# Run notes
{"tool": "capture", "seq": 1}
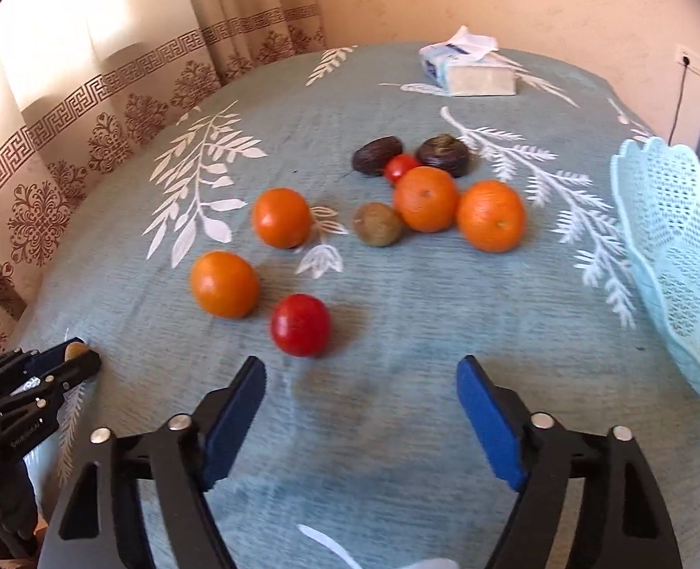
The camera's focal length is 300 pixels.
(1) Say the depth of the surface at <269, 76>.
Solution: 48.0 centimetres
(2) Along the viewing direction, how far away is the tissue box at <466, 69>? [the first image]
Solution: 26.8 centimetres
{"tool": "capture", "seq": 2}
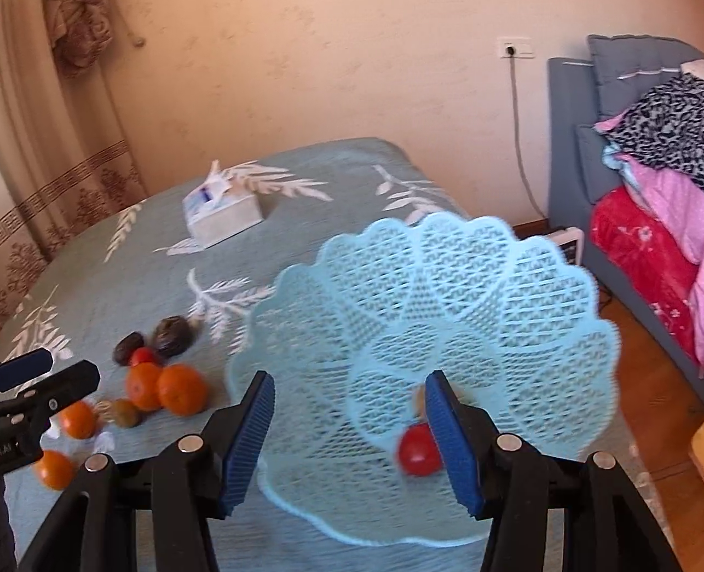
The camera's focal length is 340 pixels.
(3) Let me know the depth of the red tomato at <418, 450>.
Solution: 15.3 centimetres
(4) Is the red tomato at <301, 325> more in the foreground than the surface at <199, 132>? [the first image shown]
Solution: yes
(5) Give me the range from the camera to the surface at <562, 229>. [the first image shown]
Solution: 15.9 centimetres
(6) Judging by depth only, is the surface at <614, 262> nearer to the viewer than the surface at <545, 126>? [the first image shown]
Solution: yes
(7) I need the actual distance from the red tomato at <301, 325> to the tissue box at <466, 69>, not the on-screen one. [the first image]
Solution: 33.7 centimetres
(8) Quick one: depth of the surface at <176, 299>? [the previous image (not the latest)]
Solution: 18.2 centimetres
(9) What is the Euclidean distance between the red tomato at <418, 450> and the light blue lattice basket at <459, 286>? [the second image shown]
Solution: 12.8 centimetres
